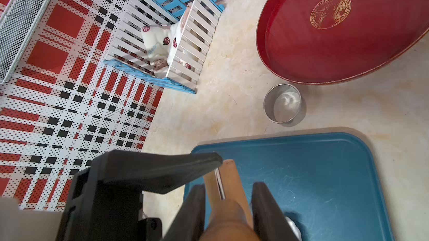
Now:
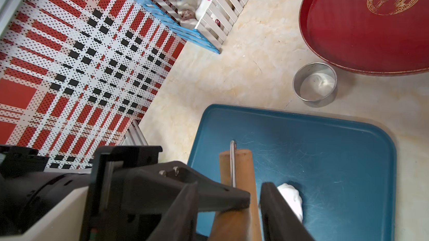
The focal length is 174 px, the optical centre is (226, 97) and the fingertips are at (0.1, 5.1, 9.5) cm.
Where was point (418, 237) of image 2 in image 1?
out of view
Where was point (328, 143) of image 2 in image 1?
[311, 160]
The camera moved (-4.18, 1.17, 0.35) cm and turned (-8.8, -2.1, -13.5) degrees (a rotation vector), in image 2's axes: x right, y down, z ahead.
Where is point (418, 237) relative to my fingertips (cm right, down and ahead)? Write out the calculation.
Same point in image 1: out of view, so can't triangulate
Depth by eye ~ 20.2 cm
Right of the camera ~ 22.4 cm
Down from the camera ~ 15.2 cm
From the fingertips = (right, down, depth) - fingertips = (22.4, 15.2, 20.2) - (0.1, 5.1, 9.5) = (22.3, 10.1, 10.7) cm
If I closed now, would that point be between the fingertips? no
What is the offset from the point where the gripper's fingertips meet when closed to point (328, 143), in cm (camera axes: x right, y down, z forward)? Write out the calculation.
Same point in image 1: (311, 160)
Lens distortion: small
Corrected for the turn = (311, 160) rotated by (8.8, 2.1, 13.5) degrees = (301, 150)
Disparity in x = 301 - 328 = -27 px
Pixels from centre = 301 - 226 = 75 px
Depth = (focal length * move right - pixels from centre * move ahead) / disparity = (174 * (-4.18) - 75 * 0.35) / (-27) = (-727.32 - 26.25) / (-27) = -753.57 / (-27) = 27.9 cm
Right of the camera ~ 16.4 cm
Down from the camera ~ 6.8 cm
From the fingertips = (right, down, depth) - fingertips = (16.4, 6.8, 27.9) - (0.1, 5.1, 9.5) = (16.3, 1.7, 18.4) cm
If I closed now, would that point be between the fingertips? no
